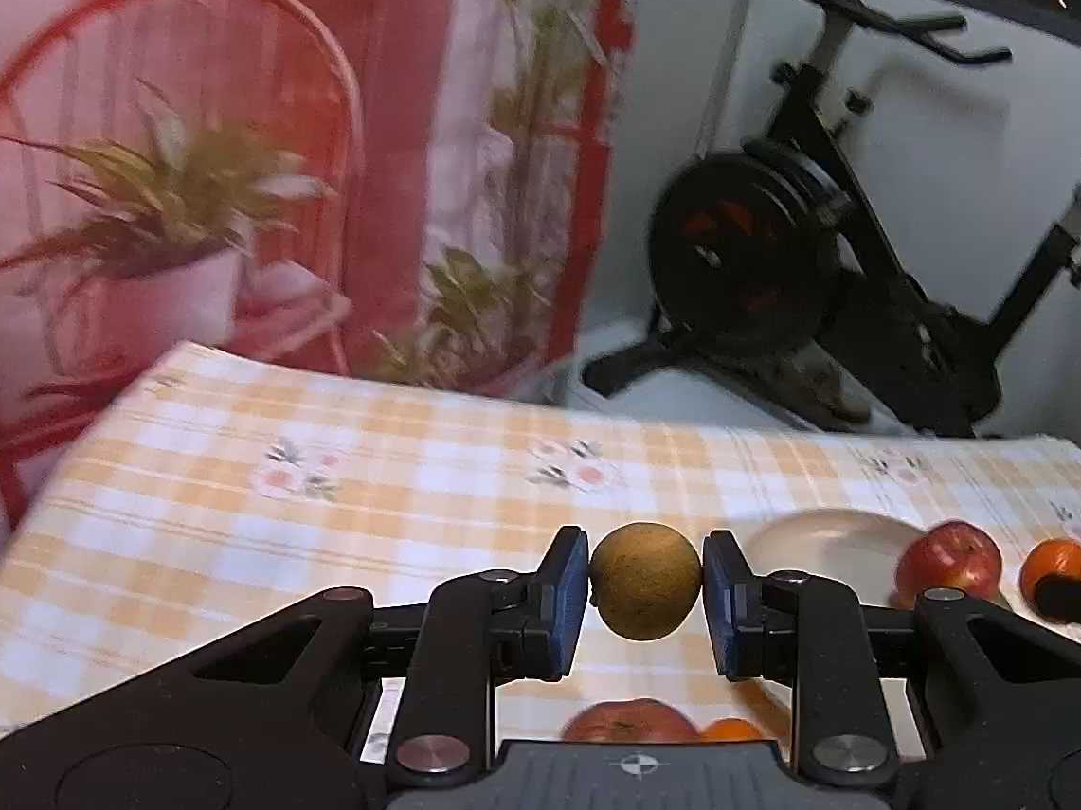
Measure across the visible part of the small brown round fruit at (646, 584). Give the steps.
Real span ≈ 2.6 cm
Edge pixels: (646, 522), (646, 640)
Apparent span = 640 - 522 = 118 px
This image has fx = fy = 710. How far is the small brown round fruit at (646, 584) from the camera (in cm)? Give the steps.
Distance = focal length × real span / apparent span = 710 × 2.6 / 118 = 15.6 cm
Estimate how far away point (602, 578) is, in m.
0.150
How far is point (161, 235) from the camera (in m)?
0.486
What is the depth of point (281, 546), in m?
0.368
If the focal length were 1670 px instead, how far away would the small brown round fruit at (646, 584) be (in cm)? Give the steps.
Distance = focal length × real span / apparent span = 1670 × 2.6 / 118 = 36.8 cm
